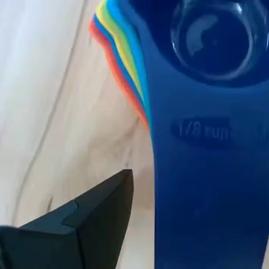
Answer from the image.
nearer item, point column 90, row 129 vs point column 169, row 258: point column 169, row 258
range to the stacked handles @ column 212, row 186: 7.3 centimeters
point column 33, row 128 camera range: 15.0 centimeters
the dark blue cup @ column 212, row 45 camera distance: 7.7 centimeters
measured depth of point column 73, row 160: 14.3 centimeters
point column 100, row 173 distance from viewpoint: 14.0 centimeters
depth of point column 244, row 219: 7.5 centimeters
